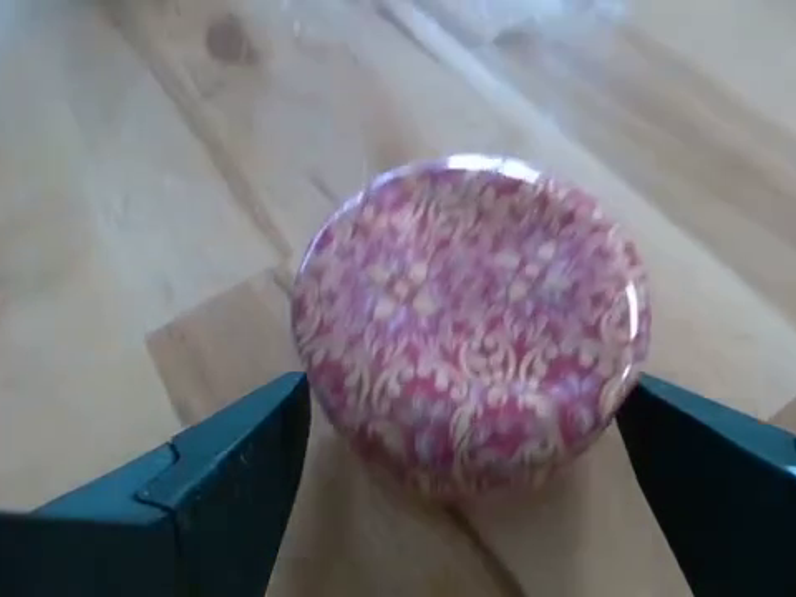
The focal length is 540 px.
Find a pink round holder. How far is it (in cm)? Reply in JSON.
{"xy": [470, 300], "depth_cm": 9.0}
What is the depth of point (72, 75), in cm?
19.1
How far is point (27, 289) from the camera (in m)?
0.15
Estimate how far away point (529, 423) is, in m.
0.08
